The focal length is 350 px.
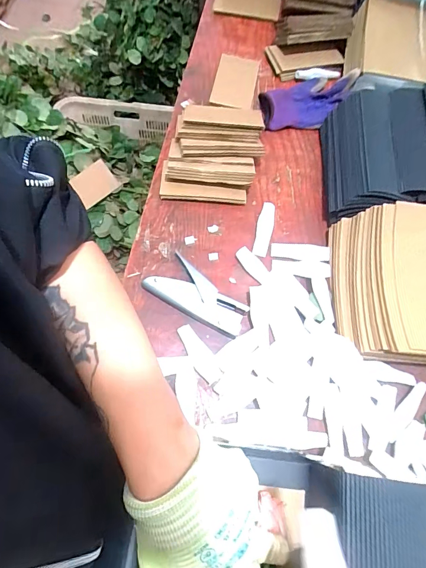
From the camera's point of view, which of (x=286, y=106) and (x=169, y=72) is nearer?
(x=286, y=106)

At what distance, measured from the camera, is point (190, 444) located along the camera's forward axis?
0.747 ft

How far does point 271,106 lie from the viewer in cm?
63.8

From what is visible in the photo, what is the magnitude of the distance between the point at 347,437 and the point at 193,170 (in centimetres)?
45.1

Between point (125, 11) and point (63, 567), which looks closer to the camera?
point (63, 567)

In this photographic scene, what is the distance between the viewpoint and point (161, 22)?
1.261 m

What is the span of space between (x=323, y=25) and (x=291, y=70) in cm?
11.1

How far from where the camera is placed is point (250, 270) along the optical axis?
1.738 ft

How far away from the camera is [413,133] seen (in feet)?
1.785

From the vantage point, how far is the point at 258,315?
499 mm

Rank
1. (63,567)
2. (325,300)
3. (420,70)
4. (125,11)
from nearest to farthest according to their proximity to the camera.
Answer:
(63,567) → (325,300) → (420,70) → (125,11)

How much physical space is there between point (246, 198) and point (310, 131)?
0.215 metres

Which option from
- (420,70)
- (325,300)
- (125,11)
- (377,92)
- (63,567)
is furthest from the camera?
(125,11)

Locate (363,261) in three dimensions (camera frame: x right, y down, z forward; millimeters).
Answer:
(221, -33, 506)

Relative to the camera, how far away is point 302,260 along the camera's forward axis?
54.6 cm

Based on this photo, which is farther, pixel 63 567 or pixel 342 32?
pixel 342 32

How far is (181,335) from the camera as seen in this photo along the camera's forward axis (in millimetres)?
488

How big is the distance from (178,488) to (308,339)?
328 millimetres

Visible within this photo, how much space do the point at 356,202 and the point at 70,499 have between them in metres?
0.500

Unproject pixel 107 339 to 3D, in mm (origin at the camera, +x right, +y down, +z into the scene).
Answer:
(-77, 40, 252)

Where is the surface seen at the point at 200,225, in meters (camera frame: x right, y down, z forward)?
(-0.021, -0.096, 0.563)

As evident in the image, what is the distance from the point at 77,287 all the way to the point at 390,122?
0.567 metres

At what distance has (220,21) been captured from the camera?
74.9cm
